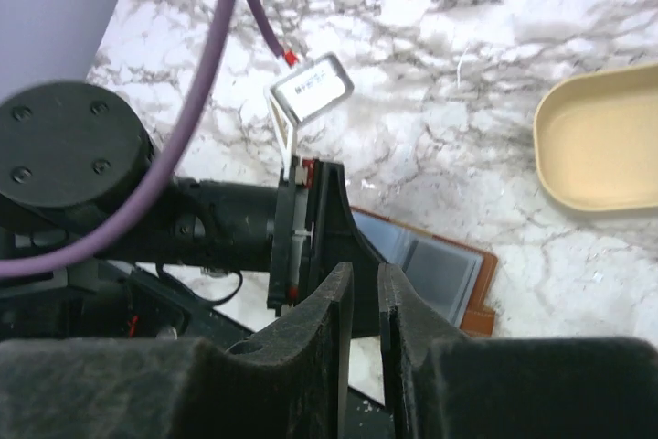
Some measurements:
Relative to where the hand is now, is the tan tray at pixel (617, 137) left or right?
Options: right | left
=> right
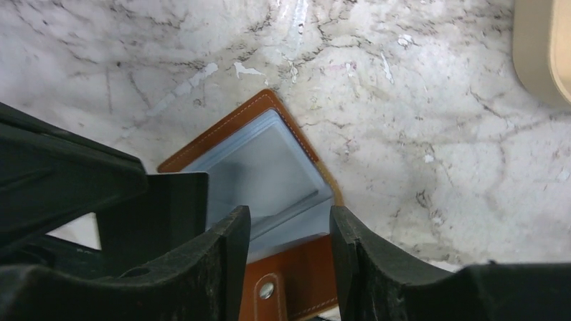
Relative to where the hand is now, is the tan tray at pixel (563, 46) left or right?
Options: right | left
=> right
